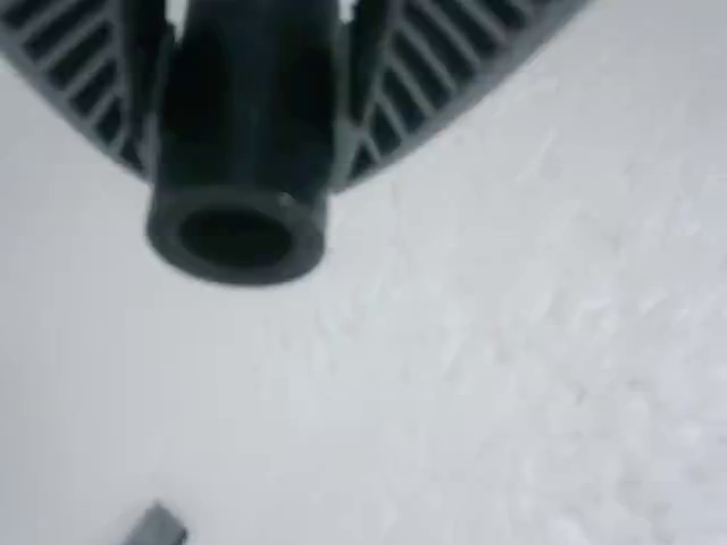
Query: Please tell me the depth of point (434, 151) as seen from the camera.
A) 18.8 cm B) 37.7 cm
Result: A
